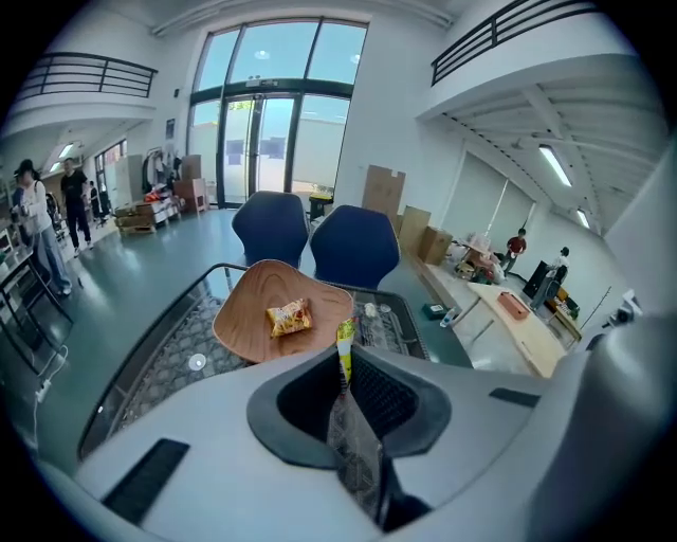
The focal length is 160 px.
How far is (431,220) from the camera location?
3105mm

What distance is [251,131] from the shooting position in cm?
228.3

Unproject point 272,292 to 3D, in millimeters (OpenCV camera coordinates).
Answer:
(-158, 53, 352)

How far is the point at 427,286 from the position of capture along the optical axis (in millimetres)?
2026

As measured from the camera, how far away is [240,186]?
9.376 feet

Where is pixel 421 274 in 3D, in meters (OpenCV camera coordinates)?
(1.239, 0.071, 2.299)

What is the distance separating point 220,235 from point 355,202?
2.388m

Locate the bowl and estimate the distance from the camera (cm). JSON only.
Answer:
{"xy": [254, 317], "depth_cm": 29.6}

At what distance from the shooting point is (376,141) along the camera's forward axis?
7.659 ft

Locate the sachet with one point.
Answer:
(345, 341)

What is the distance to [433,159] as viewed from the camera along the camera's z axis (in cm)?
243.7

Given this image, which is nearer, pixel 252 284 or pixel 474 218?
pixel 252 284

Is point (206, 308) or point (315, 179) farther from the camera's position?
point (315, 179)

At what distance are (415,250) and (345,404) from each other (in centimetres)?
359.4

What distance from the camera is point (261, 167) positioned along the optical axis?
107.37 inches

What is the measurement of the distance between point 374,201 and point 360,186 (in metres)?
0.400

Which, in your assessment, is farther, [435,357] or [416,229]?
[416,229]

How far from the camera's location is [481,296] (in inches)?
40.35

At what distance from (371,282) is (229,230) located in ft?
8.282
